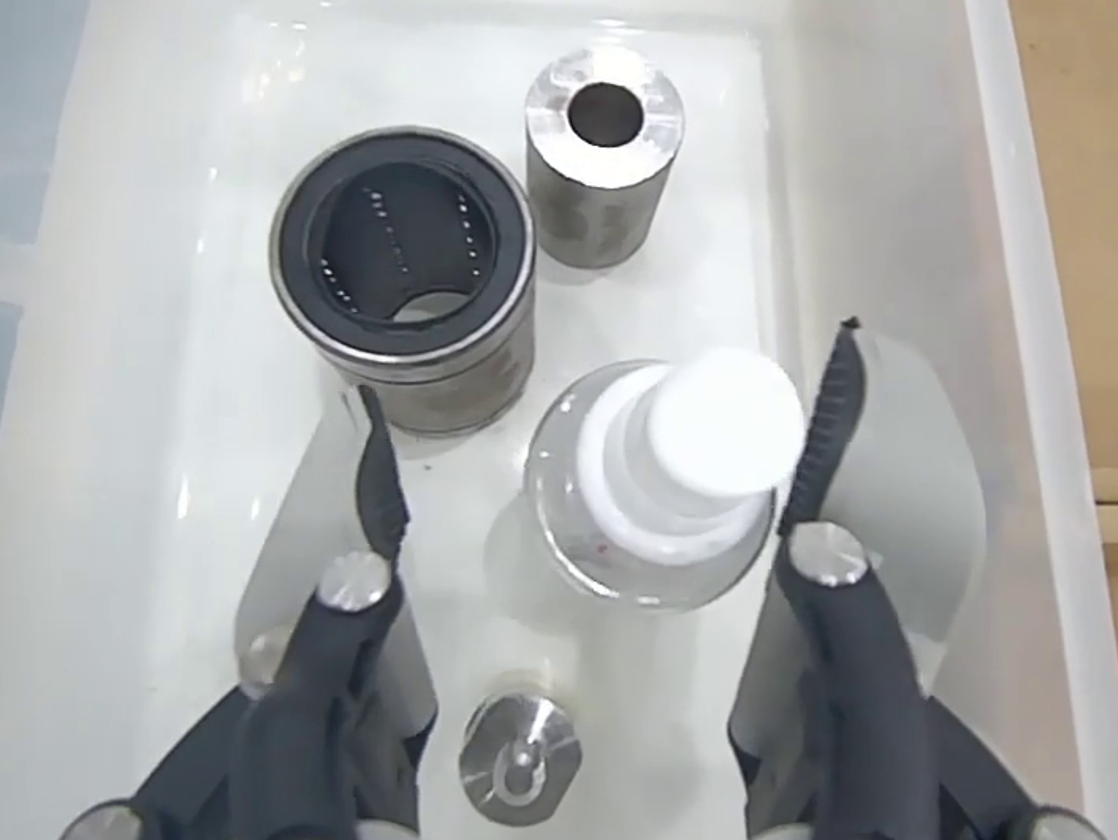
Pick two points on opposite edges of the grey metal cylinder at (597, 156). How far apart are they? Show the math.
Actual size ≈ 3.5 cm
Edges: (526, 156), (675, 156)
Apparent size = 675 - 526 = 149 px
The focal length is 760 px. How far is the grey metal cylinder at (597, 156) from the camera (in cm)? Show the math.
Distance from the camera = focal length * actual size / apparent size = 760 * 3.5 / 149 = 17.9 cm
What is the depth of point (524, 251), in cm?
14.7
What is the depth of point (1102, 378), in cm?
22.6
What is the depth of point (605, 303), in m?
0.221
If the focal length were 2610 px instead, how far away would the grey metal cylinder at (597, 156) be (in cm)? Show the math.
Distance from the camera = focal length * actual size / apparent size = 2610 * 3.5 / 149 = 61.3 cm
